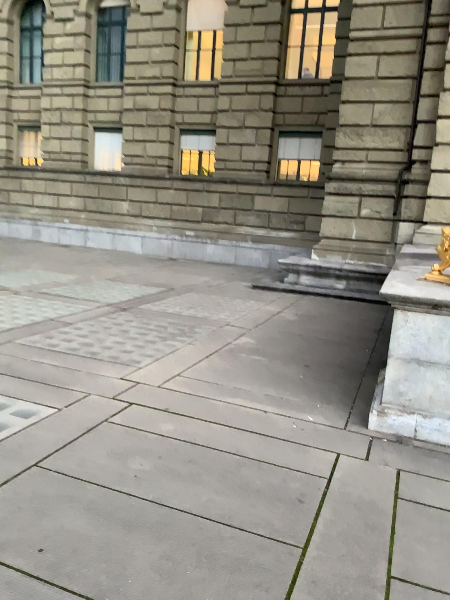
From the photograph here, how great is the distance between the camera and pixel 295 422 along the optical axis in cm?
402

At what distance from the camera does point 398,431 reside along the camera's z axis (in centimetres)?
388

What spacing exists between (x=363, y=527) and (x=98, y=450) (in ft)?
5.60

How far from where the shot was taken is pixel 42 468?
3.00 metres

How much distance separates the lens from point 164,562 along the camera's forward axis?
7.51 ft

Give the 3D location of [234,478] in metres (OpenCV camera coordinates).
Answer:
(0.06, 1.15, 3.09)

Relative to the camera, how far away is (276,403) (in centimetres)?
441

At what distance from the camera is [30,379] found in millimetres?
4422

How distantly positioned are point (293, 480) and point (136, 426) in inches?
49.0

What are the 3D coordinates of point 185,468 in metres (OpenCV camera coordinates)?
(-0.25, 1.11, 3.15)

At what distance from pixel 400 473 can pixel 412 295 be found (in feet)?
4.33

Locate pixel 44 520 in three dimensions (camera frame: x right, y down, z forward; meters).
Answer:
(-0.91, 1.15, 2.52)

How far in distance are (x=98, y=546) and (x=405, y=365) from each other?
2634 millimetres

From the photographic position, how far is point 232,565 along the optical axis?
2.30 metres

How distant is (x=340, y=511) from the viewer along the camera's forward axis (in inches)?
111

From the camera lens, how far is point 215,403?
4305 millimetres
